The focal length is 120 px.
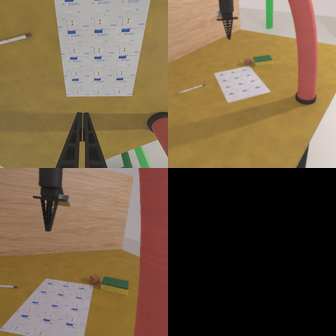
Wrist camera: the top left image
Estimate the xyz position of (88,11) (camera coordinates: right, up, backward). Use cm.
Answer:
(1.0, 16.5, -26.9)

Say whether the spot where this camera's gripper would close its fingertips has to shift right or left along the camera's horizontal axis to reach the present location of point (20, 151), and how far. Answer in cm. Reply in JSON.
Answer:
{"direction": "left", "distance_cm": 29.2}

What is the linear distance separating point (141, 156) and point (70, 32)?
1.554 metres

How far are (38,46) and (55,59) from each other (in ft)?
0.181

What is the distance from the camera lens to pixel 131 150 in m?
1.744

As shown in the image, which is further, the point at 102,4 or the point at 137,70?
the point at 137,70

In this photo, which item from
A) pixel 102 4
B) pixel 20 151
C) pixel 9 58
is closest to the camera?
pixel 102 4

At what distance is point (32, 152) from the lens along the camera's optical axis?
542mm

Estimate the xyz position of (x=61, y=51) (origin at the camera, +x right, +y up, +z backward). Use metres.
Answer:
(-0.061, 0.088, -0.314)

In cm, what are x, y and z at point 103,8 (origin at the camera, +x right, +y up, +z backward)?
(4.5, 17.1, -26.5)

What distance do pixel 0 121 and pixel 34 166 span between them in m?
0.320

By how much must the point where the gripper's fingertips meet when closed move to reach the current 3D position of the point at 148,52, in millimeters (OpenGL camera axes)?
(170, 115, -202)

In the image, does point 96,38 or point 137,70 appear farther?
point 137,70

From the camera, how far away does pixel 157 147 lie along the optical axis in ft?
5.543

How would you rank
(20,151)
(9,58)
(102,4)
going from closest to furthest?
(102,4) < (9,58) < (20,151)

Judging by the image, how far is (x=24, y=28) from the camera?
29.1cm

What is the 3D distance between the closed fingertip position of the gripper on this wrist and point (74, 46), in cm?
24.0

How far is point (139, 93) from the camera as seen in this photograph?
370 millimetres

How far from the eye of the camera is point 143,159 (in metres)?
1.289

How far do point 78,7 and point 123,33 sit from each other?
12.3 centimetres

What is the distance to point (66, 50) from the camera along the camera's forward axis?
1.026ft

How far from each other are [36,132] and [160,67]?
1.622ft

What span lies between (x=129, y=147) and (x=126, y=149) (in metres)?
0.017

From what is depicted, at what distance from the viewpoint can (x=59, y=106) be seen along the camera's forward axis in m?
0.405

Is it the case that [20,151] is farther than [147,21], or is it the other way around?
[20,151]

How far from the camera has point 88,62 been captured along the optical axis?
0.327 meters
